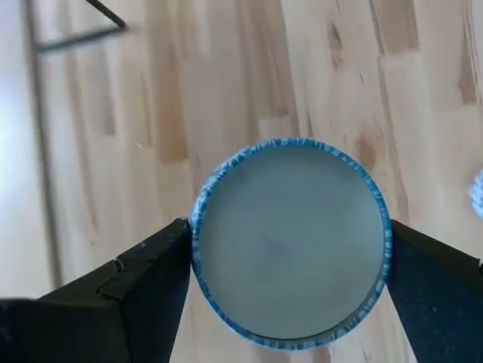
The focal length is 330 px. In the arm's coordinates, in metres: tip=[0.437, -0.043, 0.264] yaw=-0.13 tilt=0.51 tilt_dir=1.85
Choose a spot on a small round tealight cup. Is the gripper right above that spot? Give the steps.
Small round tealight cup: pixel (287, 240)
Where the gripper would land: (286, 241)
Error right in the image ≈ 0.002 m
Error up in the image ≈ 0.001 m
Image right, in the arm's axes = (cos(yaw), sin(yaw)) = (cos(-0.13), sin(-0.13)) = (0.992, -0.130)
Image up, in the arm's axes = (-sin(yaw), cos(yaw)) = (0.130, 0.992)
Move = error right × image right + error up × image up = 0.002 × (0.992, -0.130) + 0.001 × (0.130, 0.992) = (0.002, 0.001) m
Goal = tip + move = (0.437, -0.043) + (0.002, 0.001) = (0.439, -0.042) m
Distance to move = √(0.002² + 0.001²) = 0.002 m
Lined up (within 0.02 m)? 0.002 < 0.02, so yes
